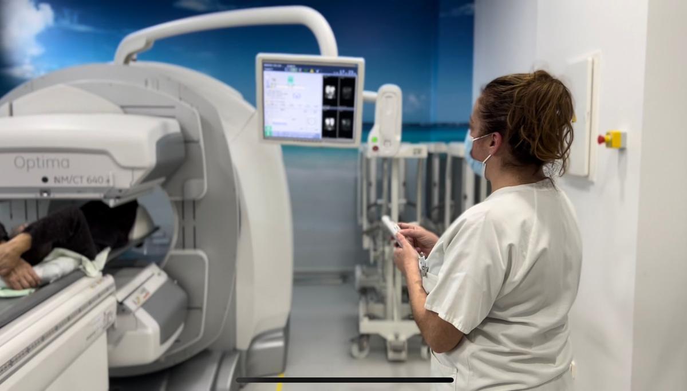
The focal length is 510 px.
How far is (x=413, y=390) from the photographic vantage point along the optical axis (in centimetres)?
251

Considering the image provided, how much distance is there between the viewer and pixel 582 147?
1.87m

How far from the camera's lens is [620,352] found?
1650mm

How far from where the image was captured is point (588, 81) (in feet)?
5.95

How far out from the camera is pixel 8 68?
429 centimetres

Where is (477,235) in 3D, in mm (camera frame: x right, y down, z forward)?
(271, 80, 1042)

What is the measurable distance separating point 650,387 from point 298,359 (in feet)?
6.07

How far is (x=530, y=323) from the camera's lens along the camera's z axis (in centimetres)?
110

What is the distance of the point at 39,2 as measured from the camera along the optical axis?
4277 millimetres

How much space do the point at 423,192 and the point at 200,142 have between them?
255cm

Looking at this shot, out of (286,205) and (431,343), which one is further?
(286,205)

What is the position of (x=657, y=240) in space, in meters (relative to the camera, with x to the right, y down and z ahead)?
(0.94, 0.13, 1.54)

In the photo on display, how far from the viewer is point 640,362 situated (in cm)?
158

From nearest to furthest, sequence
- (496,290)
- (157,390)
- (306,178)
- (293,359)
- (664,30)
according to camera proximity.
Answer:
1. (496,290)
2. (664,30)
3. (157,390)
4. (293,359)
5. (306,178)

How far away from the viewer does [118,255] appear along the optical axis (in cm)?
230

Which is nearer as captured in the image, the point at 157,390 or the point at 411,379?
the point at 411,379

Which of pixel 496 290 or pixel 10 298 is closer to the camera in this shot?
pixel 496 290

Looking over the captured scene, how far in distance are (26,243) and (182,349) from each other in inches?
35.0

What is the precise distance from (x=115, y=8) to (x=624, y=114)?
163 inches

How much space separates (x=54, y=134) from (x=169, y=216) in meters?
2.76

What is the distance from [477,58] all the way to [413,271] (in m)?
3.53

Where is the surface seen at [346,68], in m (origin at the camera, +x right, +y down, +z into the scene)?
(0.01, -0.56, 2.25)

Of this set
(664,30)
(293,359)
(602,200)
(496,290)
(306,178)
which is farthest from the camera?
(306,178)
